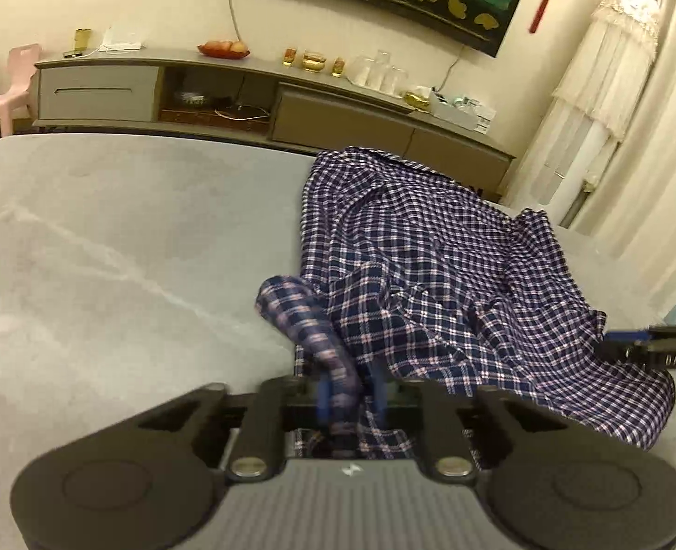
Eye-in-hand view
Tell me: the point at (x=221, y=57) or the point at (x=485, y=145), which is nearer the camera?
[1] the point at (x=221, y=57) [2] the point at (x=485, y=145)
[1] the point at (x=221, y=57)
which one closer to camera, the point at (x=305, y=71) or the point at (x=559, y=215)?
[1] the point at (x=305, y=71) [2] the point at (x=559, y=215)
[1] the point at (x=305, y=71)
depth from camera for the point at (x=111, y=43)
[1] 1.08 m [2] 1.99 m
[1] 1.08 m
